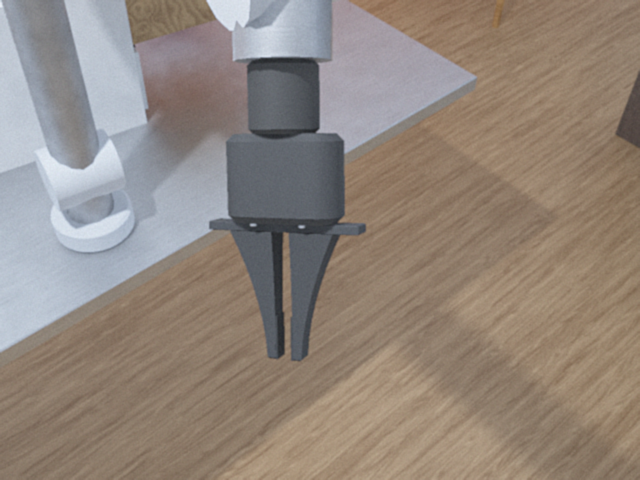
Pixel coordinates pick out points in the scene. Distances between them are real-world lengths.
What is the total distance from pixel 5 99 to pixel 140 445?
907 mm

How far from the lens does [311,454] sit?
170.2 centimetres

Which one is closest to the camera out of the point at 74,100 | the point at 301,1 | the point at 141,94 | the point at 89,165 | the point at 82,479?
the point at 301,1

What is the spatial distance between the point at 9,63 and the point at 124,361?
970mm

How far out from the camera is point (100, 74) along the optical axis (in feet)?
3.728

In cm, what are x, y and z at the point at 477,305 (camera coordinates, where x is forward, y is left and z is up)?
(199.6, -40.8, -17.0)

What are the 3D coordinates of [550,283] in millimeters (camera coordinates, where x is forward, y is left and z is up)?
(2051, -614, -116)

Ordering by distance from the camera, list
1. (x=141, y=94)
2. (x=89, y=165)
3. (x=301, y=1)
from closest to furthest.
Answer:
(x=301, y=1) < (x=89, y=165) < (x=141, y=94)

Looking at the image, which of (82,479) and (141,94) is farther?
(82,479)

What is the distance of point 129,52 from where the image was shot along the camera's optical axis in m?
1.139

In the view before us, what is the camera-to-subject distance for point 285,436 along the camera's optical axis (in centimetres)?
173.0

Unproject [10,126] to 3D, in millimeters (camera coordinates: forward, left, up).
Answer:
(1112, 446, 164)

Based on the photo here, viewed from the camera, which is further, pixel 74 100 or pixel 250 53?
pixel 74 100

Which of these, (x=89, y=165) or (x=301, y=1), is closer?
(x=301, y=1)

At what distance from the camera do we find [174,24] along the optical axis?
1172 millimetres

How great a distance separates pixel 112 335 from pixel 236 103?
0.868 meters

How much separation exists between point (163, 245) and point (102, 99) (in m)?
0.270

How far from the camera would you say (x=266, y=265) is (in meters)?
0.510

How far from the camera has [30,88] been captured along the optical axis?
2.902 feet

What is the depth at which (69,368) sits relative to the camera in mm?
1841

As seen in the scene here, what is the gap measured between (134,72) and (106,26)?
0.092m

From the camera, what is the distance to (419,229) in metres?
2.178

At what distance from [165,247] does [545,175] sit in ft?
5.191
